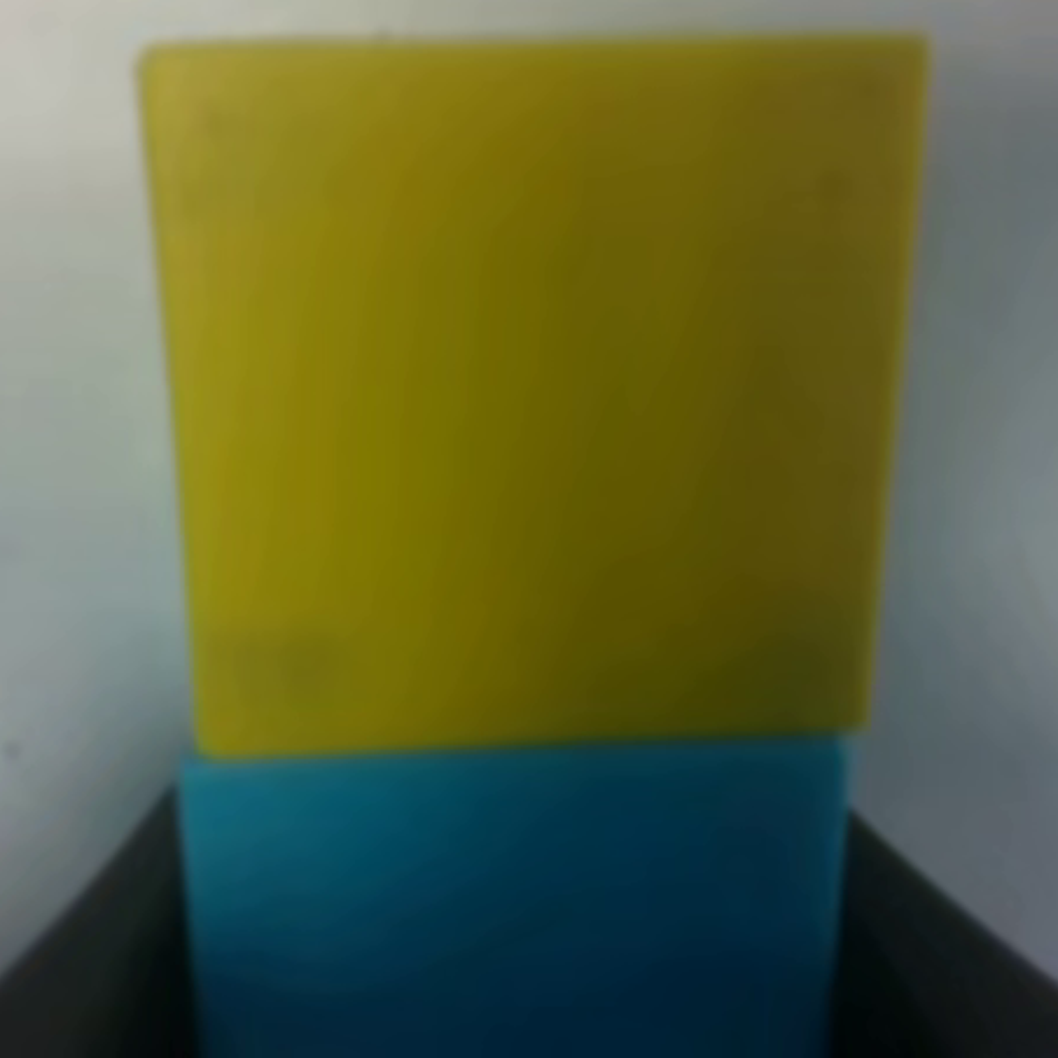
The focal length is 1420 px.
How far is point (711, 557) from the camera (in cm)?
9.2
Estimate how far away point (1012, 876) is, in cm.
10.7
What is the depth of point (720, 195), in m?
0.085
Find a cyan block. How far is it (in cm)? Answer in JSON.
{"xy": [514, 900], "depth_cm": 9.7}
